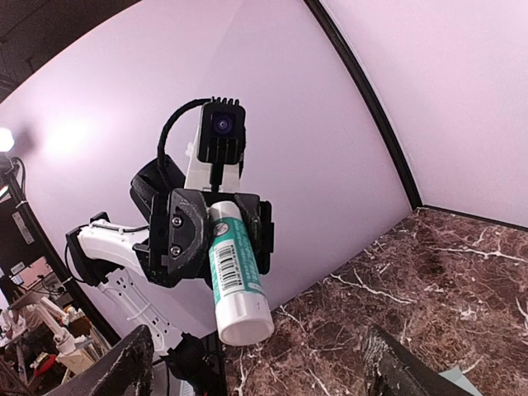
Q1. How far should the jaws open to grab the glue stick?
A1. 2.1 cm.

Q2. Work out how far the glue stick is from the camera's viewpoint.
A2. 10.4 cm.

